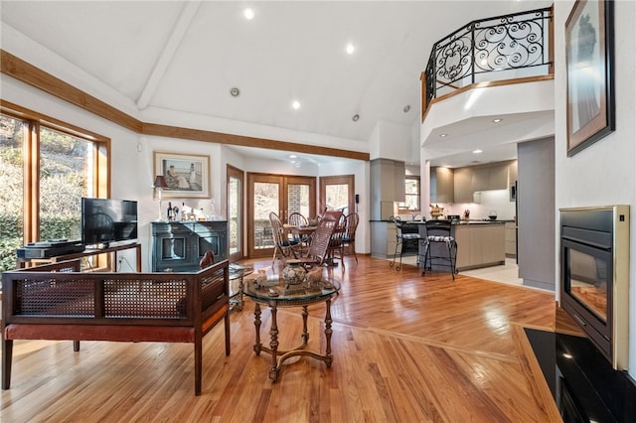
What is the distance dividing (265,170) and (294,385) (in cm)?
572

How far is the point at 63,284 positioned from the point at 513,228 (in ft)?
24.8

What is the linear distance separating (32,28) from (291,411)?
13.7 ft

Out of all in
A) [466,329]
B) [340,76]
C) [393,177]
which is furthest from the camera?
[393,177]

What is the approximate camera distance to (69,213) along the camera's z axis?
3545 millimetres

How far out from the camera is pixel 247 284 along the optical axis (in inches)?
83.7

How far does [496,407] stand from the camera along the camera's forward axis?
1.58 meters

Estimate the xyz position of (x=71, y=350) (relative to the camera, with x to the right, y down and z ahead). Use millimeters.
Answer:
(-1976, 1109, 2279)

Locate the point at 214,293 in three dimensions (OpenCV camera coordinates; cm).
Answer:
(-74, 58, 203)

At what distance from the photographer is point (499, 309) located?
317 centimetres

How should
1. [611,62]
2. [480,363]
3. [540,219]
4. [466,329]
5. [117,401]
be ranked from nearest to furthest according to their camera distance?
[611,62]
[117,401]
[480,363]
[466,329]
[540,219]

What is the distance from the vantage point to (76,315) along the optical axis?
176 centimetres

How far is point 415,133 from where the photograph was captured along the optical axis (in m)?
7.30

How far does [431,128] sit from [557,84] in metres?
2.57

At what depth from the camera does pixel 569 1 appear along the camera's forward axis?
6.21 ft

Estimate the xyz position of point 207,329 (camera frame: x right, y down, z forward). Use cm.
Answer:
(-71, 75, 182)

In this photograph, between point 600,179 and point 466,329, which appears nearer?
point 600,179

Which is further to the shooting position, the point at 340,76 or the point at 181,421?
the point at 340,76

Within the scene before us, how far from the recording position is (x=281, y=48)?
4789 millimetres

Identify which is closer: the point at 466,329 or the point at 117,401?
the point at 117,401

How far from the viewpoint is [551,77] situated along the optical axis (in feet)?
11.9

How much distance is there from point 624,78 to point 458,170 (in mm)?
6922

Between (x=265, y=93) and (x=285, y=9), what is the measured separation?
1411 millimetres
